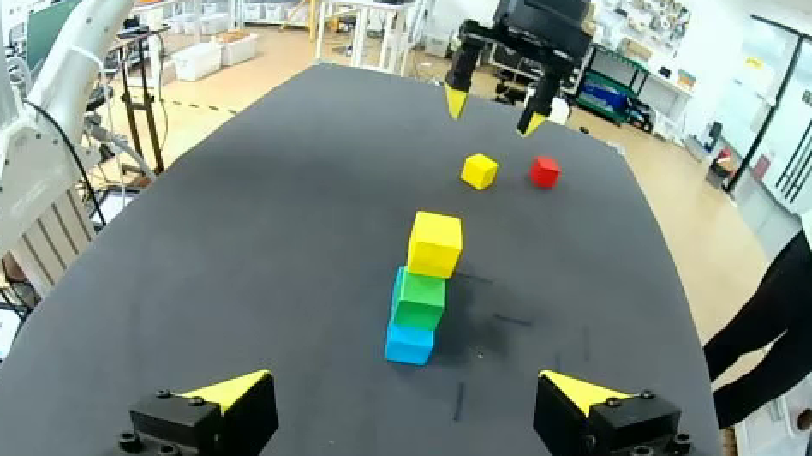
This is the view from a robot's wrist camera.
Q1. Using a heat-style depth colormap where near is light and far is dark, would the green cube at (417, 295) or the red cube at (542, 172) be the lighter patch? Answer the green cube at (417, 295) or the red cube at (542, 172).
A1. the green cube

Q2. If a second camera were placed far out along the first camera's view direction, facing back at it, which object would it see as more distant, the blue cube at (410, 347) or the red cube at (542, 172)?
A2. the blue cube

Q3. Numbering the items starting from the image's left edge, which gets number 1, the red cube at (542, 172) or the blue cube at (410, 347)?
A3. the blue cube

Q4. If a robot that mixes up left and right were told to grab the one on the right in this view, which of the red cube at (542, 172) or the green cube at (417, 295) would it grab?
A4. the green cube

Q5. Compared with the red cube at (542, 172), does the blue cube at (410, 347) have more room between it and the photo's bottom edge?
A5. no

